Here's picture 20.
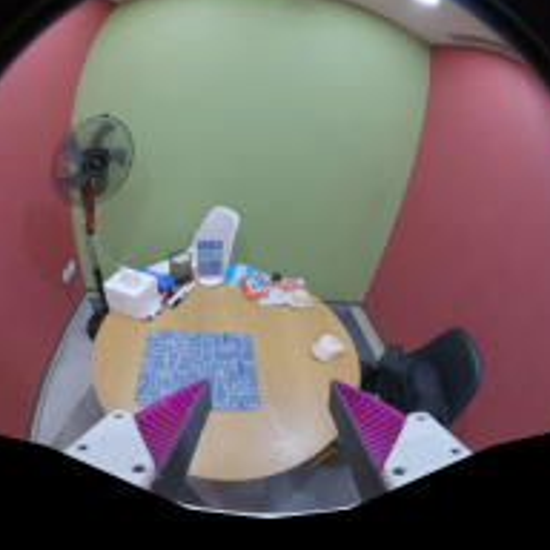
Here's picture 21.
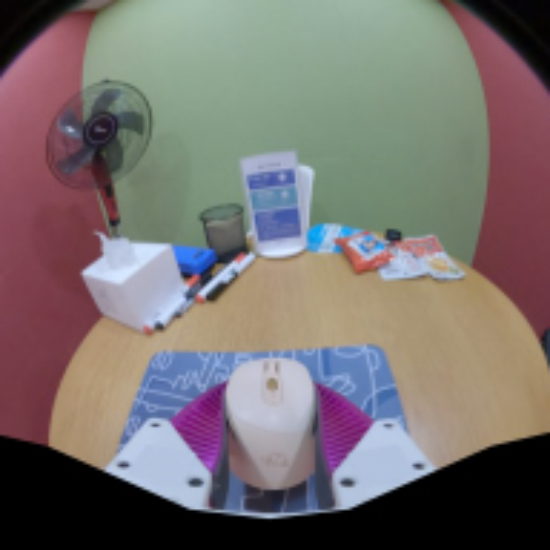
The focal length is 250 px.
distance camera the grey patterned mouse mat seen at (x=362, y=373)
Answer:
Somewhere near 0.25 metres.
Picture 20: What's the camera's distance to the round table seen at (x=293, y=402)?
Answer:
Around 0.55 metres.
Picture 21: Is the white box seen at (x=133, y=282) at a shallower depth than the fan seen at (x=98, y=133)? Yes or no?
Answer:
Yes.
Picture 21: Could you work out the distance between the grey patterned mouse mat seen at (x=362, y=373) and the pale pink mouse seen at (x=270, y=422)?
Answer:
About 0.18 metres apart.
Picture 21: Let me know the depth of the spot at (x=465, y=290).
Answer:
That's 0.36 metres.
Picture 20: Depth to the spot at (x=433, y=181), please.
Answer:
I'd say 1.35 metres.
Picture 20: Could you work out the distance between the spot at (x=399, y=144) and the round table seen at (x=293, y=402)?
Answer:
Around 1.75 metres.
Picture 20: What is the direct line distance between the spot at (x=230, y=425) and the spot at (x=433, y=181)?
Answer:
About 1.75 metres.
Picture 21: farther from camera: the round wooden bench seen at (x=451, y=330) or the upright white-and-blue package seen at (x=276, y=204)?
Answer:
The upright white-and-blue package, I'd say.
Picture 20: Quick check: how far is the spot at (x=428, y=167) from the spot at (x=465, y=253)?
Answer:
Approximately 0.68 metres.
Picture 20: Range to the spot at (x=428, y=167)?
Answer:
Somewhere near 1.38 metres.
